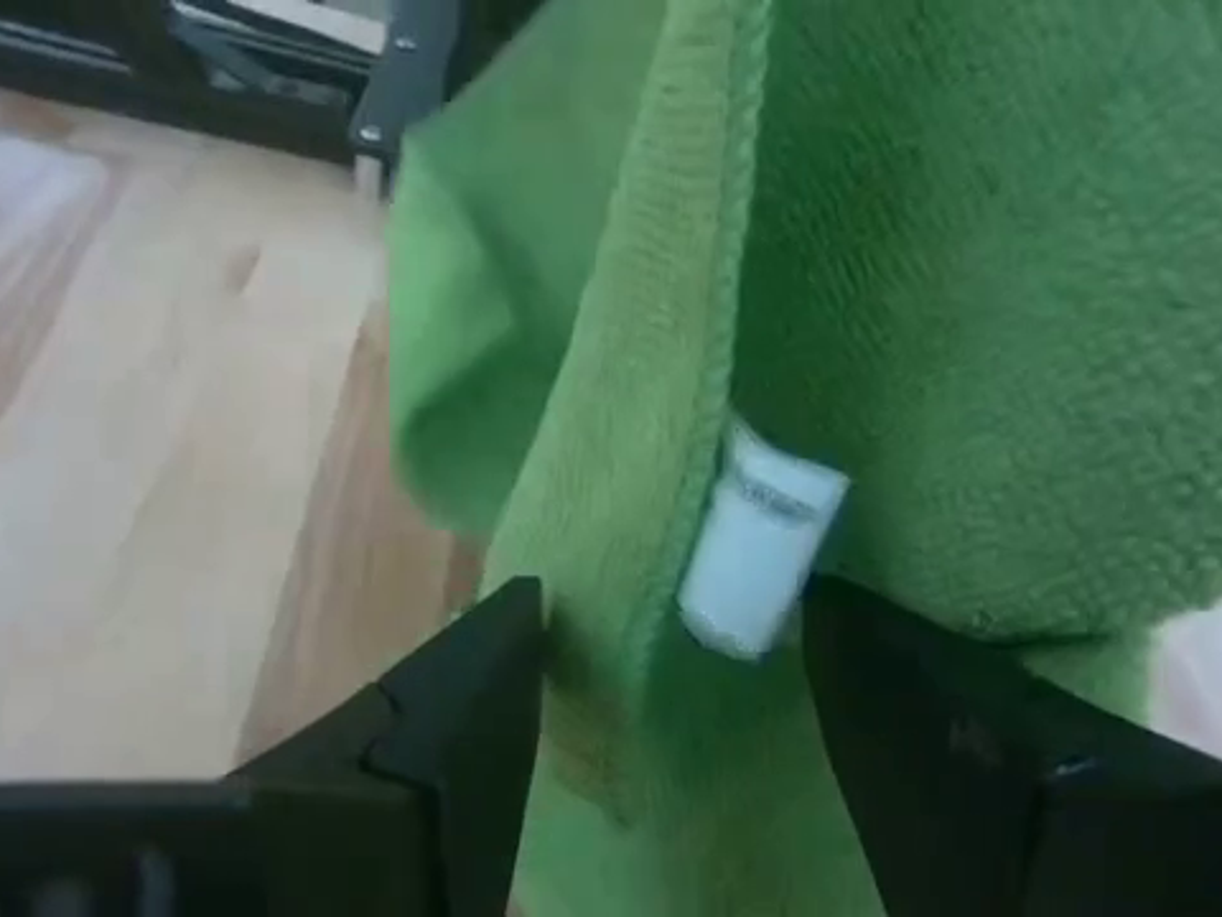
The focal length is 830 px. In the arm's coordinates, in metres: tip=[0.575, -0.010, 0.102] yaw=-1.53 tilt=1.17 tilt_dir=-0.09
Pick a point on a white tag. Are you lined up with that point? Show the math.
White tag: at (759, 566)
Going straight down, the gripper lands at: (677, 602)
Offset right in the image ≈ 0.000 m
Offset up in the image ≈ -0.010 m, after correcting for the viewing angle (in raw pixels, the point is above the landing spot)
Image right, in the arm's axes = (cos(yaw), sin(yaw)) = (cos(-1.53), sin(-1.53)) = (0.041, -0.999)
Image up, in the arm's axes = (-sin(yaw), cos(yaw)) = (0.999, 0.041)
Move = offset right · image right + offset up · image up = 0.000 · (0.041, -0.999) + (-0.010) · (0.999, 0.041) = (-0.010, 0.000) m
Target = tip + move = (0.575, -0.010) + (-0.010, 0.000) = (0.565, -0.010) m
Length of the move = √((-0.010)² + 0.000²) = 0.010 m
Lined up (within 0.02 m)? 0.010 < 0.02, so yes
